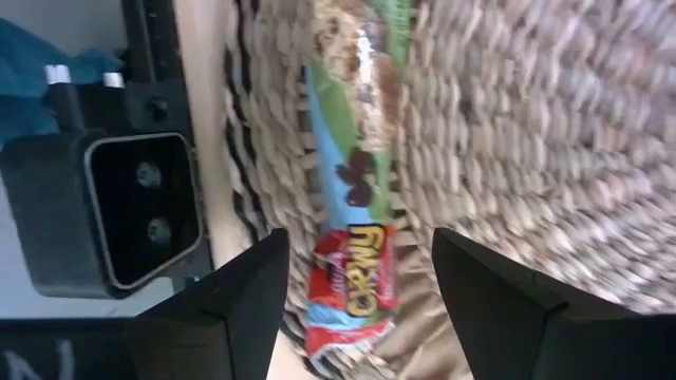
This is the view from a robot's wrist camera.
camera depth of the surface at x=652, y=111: 0.110 m
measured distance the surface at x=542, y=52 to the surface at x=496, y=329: 0.089 m
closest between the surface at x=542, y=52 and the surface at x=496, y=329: the surface at x=496, y=329
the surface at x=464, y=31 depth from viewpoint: 0.112 m
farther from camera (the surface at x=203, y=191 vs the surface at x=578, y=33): the surface at x=203, y=191
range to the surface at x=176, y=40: 0.126 m
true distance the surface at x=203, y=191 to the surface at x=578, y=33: 0.141 m
